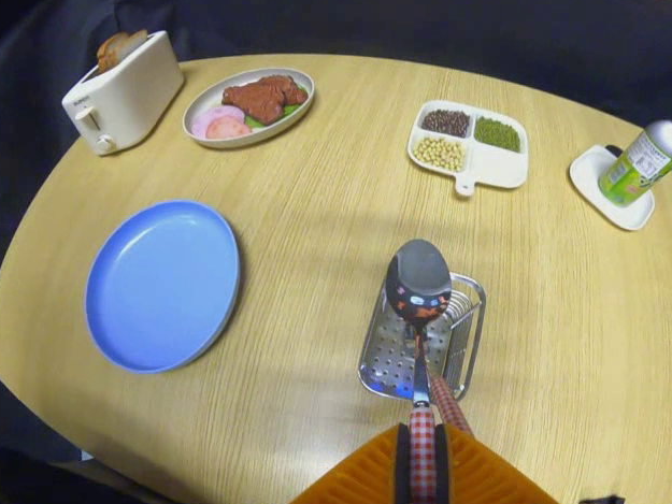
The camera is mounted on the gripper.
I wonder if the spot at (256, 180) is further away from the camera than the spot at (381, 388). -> yes
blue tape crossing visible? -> no
